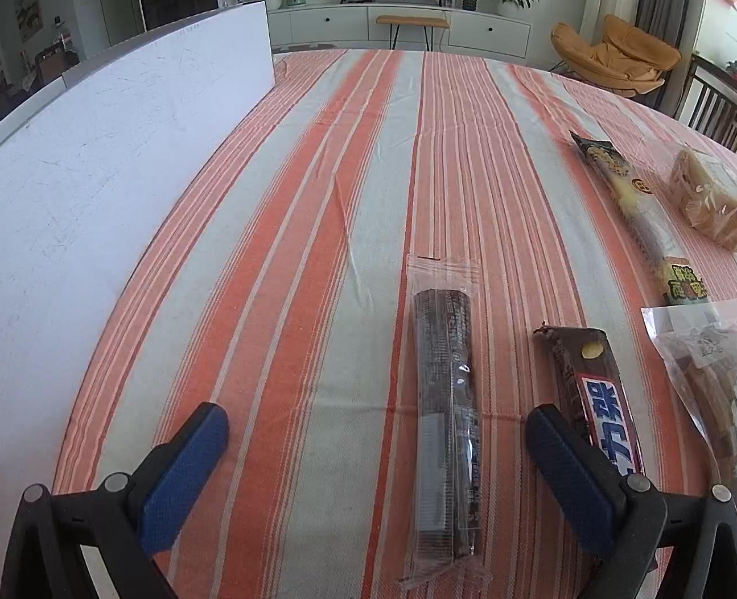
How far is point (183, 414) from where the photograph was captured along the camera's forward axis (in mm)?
111

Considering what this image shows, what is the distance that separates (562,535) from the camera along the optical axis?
0.08m

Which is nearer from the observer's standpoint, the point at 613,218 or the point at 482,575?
the point at 482,575

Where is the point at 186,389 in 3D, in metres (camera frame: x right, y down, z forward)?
(-0.069, 0.034, 0.117)

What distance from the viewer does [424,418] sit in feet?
0.34

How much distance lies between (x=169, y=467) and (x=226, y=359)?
0.191ft

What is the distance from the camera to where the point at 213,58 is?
7.35 inches

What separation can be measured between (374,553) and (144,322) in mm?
133

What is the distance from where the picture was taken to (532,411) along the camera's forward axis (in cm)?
10.3

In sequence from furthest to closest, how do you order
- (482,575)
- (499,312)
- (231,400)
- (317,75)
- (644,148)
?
(317,75) → (644,148) → (499,312) → (231,400) → (482,575)

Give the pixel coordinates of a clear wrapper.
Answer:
(448, 428)

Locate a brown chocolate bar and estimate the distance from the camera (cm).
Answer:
(593, 399), 9.7 cm

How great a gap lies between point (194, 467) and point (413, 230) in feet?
0.45

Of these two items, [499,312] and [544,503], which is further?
[499,312]

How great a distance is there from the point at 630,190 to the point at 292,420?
23.7 centimetres

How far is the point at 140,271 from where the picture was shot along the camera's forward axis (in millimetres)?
155

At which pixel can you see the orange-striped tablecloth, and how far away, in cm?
[314, 200], 18.1 cm

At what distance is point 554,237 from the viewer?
164 millimetres

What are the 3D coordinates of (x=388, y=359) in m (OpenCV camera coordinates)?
(0.007, 0.022, 0.125)

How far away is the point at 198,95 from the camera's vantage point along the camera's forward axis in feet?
0.61

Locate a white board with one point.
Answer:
(58, 200)
